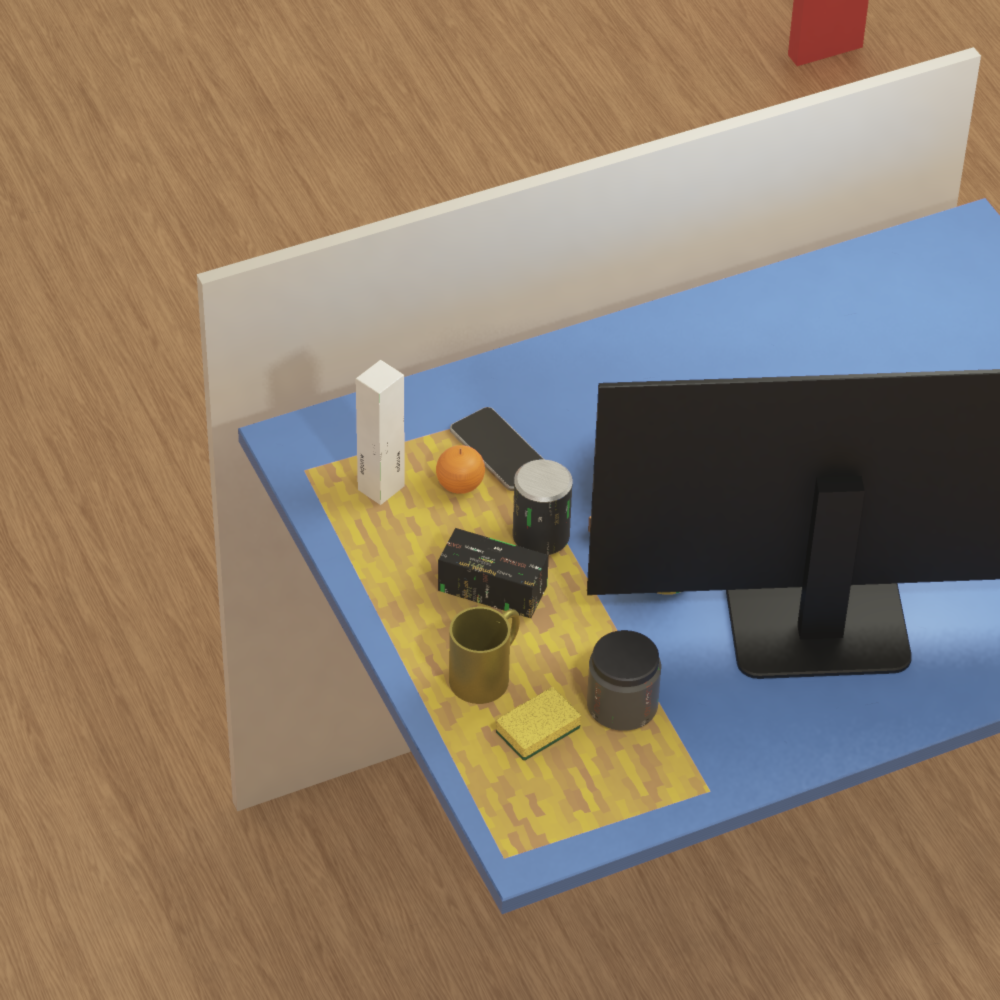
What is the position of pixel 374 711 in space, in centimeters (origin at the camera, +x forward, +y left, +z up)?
(505.2, 19.4, -32.6)

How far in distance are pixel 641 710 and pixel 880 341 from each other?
774 mm

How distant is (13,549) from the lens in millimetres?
5442

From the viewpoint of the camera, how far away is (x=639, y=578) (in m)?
4.042

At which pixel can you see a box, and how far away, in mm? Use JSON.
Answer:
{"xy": [493, 572], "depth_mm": 4107}

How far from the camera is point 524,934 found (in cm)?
493.0

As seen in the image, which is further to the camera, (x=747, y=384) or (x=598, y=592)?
(x=598, y=592)

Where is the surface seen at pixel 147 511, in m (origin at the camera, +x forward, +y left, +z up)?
(5.506, 0.593, -0.019)

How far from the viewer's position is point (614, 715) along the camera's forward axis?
157.02 inches

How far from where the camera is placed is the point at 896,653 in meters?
4.094

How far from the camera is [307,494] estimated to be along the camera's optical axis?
14.027 feet

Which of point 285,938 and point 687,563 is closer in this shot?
point 687,563

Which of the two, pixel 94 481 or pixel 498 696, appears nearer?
pixel 498 696

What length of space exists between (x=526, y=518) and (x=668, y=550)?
0.234m

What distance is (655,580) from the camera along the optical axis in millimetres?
4047

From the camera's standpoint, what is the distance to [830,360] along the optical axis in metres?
4.463

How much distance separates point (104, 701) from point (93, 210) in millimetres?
1170

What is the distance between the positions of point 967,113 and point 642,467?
3.476 ft
